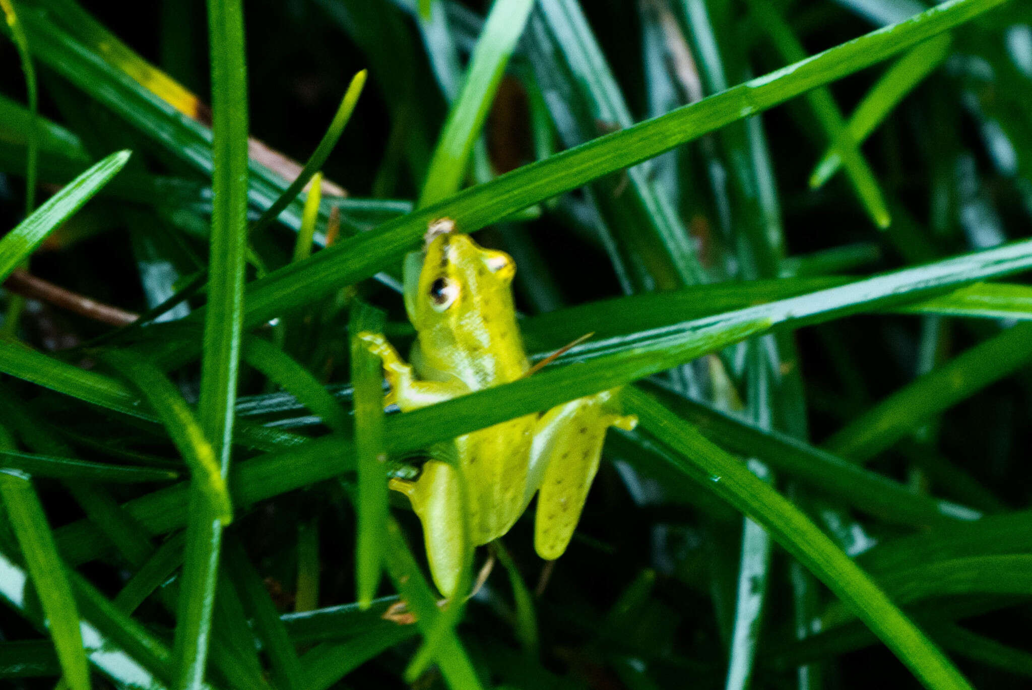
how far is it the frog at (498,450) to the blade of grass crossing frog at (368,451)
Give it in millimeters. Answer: 18 millimeters
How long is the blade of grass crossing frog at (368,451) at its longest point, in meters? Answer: 0.019 meters
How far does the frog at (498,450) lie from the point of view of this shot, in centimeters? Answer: 7.2 centimeters
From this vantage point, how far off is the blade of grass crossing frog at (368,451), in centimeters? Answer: 5.6 centimeters
